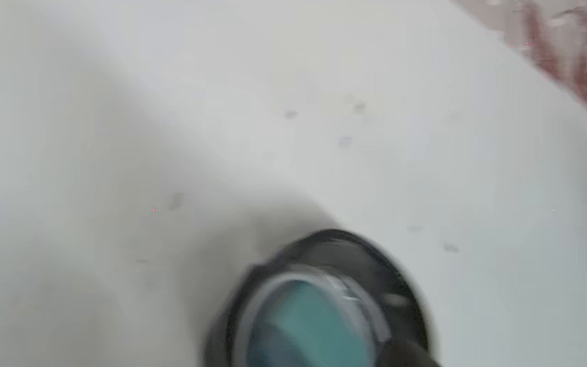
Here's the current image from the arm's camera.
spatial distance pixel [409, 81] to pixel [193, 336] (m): 0.263
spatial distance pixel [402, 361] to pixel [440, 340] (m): 0.207
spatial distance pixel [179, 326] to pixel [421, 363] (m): 0.144
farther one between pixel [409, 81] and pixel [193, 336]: pixel [409, 81]
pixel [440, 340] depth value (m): 0.298
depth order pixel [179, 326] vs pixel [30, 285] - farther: pixel [179, 326]
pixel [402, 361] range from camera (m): 0.103
